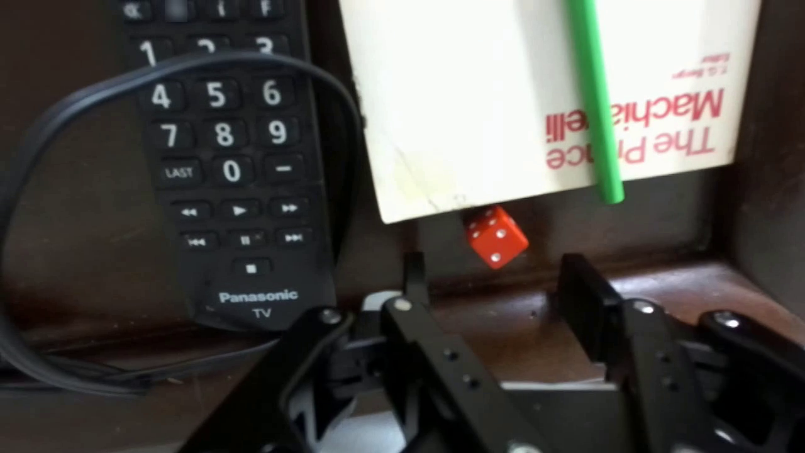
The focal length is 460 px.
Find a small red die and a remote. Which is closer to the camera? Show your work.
Small red die: at (497, 238), depth ≈ 16.4 cm
Remote: at (239, 189), depth ≈ 13.7 cm
Comparison: 13.7 < 16.4
Closer to the camera: remote
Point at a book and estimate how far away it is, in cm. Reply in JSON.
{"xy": [465, 120], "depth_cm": 15.2}
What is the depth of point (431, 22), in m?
0.140
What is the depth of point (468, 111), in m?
0.151
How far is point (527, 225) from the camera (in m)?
0.174
